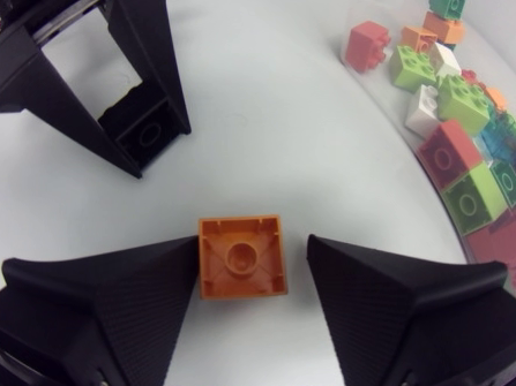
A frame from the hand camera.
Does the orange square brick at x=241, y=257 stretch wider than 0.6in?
yes
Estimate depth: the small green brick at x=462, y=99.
~4in
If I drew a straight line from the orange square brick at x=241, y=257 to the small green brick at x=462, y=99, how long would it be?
~5in
